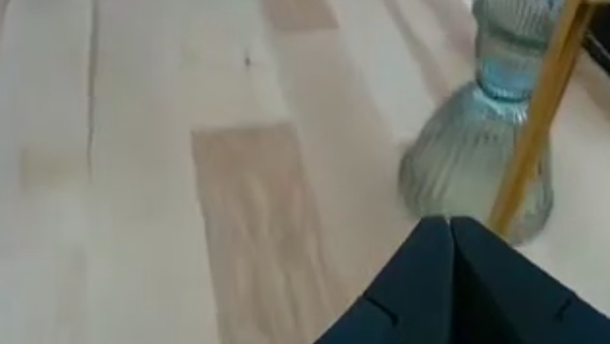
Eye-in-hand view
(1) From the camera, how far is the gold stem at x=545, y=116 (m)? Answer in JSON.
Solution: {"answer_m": 0.129}
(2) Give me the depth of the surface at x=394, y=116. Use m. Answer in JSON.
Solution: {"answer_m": 0.318}
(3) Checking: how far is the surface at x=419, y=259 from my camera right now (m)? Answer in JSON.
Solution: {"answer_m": 0.085}
